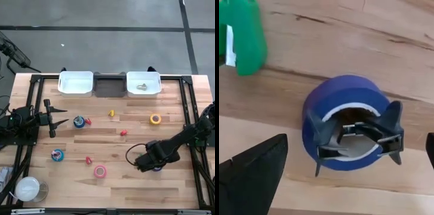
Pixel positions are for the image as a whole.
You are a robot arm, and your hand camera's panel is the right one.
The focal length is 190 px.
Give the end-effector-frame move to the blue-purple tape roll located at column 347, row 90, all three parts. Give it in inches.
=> 0 inches to the left, 1 inch up, 0 inches forward.
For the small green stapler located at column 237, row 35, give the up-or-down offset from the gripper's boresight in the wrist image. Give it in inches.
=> 2 inches up.
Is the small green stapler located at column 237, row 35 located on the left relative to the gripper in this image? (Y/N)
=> Y.
